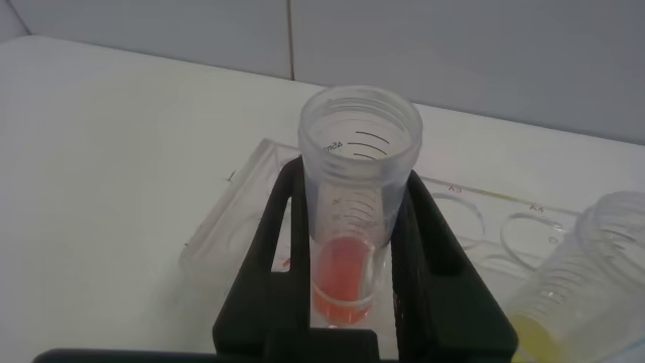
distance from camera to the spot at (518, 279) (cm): 20.1
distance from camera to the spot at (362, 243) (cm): 10.8
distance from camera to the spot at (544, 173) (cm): 26.4
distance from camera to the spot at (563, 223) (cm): 23.0
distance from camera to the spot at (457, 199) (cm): 24.5
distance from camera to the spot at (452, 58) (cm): 29.5
